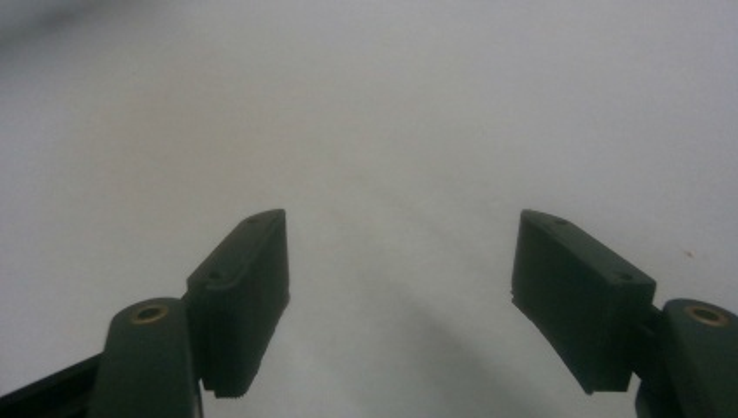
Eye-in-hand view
Operator: Which one is more distant from the lens: the spot at pixel (566, 20) or the spot at pixel (712, 74)?
Robot: the spot at pixel (566, 20)
Operator: What's the z-distance of the spot at pixel (270, 58) from the camera? No need to be exact.
Robot: approximately 10 in
Operator: need distance the spot at pixel (712, 74) to the spot at pixel (308, 201)
No need to be exact.
Robot: approximately 9 in
Operator: At what distance from the camera does the spot at pixel (308, 182) appear? No need to be exact.
Robot: approximately 8 in
Operator: How far does the camera sit from the spot at pixel (415, 141)? No need to be exact.
Robot: approximately 8 in
